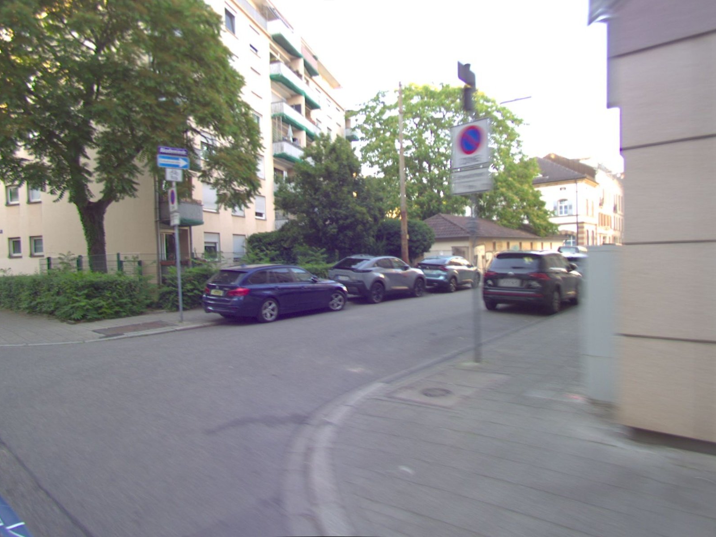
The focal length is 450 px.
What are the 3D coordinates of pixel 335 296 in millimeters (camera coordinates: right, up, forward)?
(-683, -821, 13275)

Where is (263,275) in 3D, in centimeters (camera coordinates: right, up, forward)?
(-240, -17, 1126)

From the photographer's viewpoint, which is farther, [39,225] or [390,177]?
[390,177]

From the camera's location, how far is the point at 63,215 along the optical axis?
22082mm

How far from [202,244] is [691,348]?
77.8ft

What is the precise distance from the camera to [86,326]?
424 inches

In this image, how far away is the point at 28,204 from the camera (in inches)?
896

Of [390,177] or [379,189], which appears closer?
[379,189]

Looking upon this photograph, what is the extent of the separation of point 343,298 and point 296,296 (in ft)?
6.64

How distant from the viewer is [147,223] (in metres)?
20.7

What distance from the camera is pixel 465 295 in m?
19.4

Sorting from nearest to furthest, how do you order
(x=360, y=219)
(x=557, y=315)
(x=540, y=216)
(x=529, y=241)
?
(x=557, y=315) < (x=360, y=219) < (x=529, y=241) < (x=540, y=216)

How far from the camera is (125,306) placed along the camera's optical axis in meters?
12.1

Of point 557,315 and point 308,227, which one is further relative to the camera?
point 308,227

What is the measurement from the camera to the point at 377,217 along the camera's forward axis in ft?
71.0

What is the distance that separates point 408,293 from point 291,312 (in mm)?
6188

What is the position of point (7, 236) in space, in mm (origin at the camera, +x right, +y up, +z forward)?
(-19052, 1675, 23211)

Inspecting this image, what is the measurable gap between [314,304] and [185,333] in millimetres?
3592

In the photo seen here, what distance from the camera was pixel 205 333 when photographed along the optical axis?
10.3 metres

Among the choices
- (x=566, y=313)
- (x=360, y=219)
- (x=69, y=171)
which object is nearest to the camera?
(x=566, y=313)

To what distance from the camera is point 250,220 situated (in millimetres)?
29263

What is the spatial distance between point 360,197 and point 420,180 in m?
19.1

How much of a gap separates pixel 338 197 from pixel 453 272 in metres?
6.00
